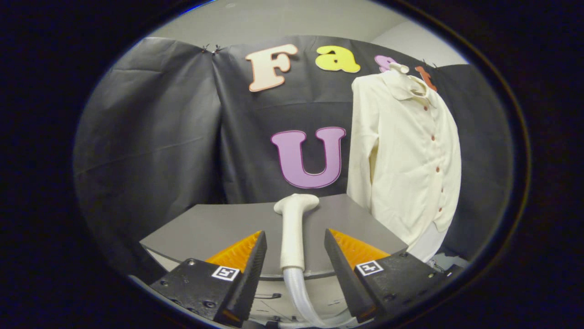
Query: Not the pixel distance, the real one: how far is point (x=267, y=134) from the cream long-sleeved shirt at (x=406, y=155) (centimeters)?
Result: 53.0 cm
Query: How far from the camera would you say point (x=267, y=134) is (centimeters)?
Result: 62.2 cm
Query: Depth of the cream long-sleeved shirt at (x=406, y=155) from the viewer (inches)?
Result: 11.0 in
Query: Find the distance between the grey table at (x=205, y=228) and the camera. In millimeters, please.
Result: 270 mm
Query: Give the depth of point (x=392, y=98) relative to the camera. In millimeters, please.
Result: 274 mm
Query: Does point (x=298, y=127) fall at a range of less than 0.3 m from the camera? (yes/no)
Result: No
